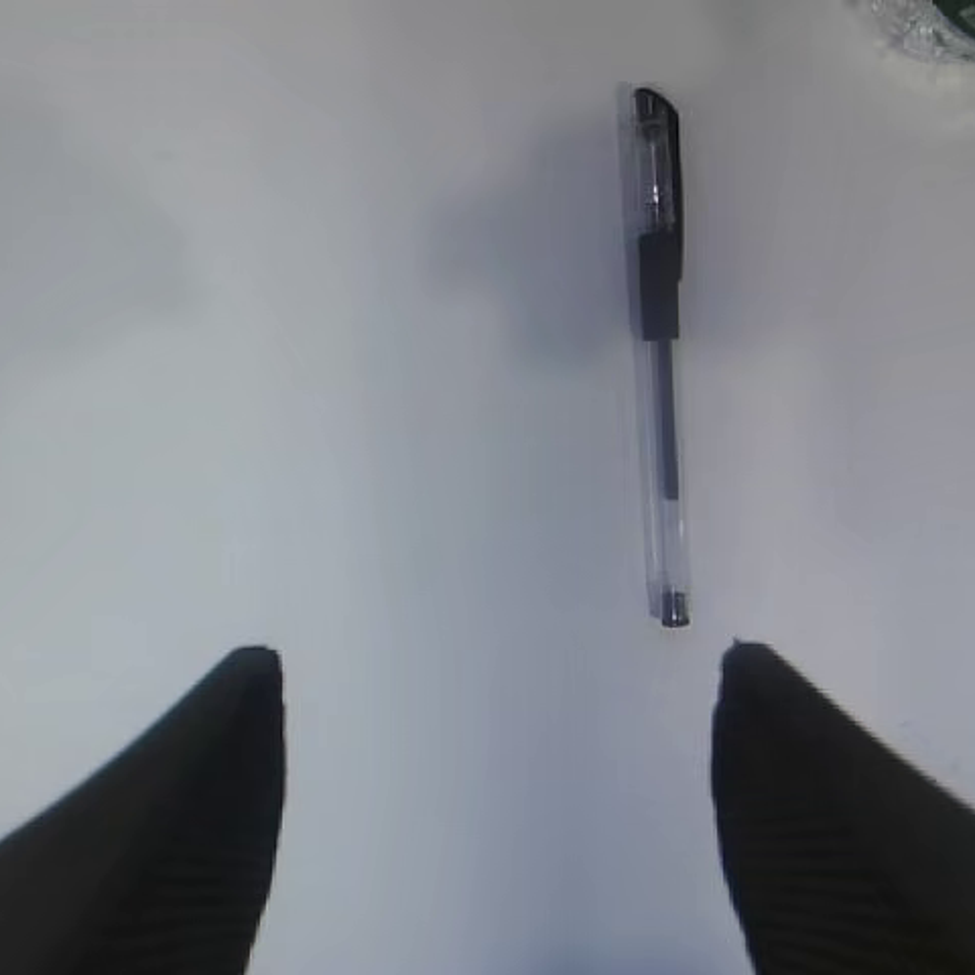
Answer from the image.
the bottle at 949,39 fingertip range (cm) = 24.2
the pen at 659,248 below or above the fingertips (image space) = above
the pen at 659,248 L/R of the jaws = right
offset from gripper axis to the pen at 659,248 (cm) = 4.6 to the right, 2.6 up
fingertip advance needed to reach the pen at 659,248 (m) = 0.180
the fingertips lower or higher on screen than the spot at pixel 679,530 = lower
